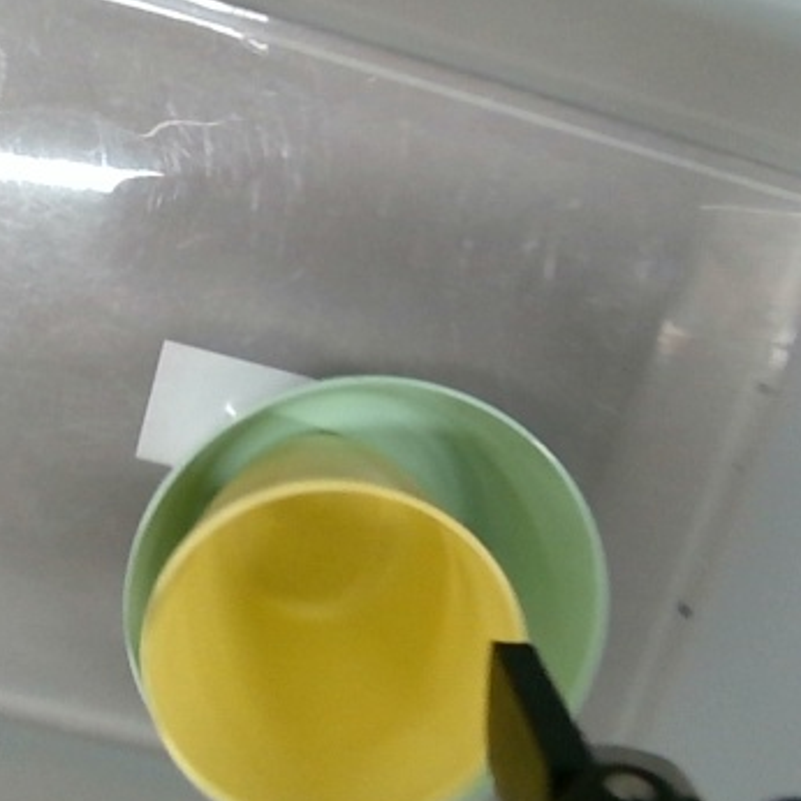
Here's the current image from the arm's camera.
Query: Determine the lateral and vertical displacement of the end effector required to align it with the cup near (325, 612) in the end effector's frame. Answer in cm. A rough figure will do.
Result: 2 centimeters to the right and 2 centimeters down.
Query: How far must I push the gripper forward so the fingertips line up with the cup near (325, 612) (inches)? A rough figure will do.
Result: Approx. 4 inches.
